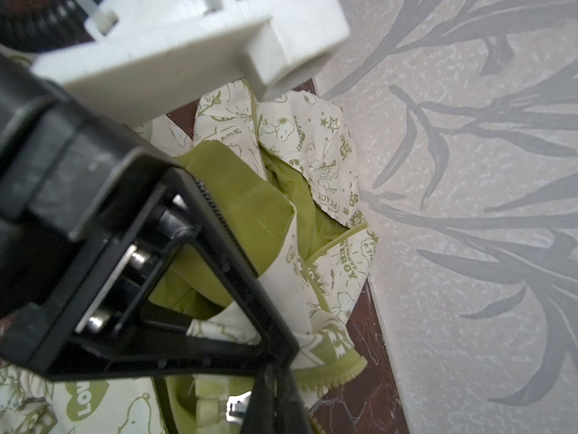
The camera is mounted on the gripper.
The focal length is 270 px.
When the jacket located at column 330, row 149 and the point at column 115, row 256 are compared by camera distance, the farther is the jacket located at column 330, row 149.
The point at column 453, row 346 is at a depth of 473 millimeters.
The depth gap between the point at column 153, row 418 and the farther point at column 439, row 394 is 324 millimeters.
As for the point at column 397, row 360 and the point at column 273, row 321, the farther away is the point at column 397, row 360.
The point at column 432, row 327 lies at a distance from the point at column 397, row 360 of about 100 millimeters.
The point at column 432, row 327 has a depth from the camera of 493 millimeters.
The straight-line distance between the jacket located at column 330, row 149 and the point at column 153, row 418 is 421 millimeters.
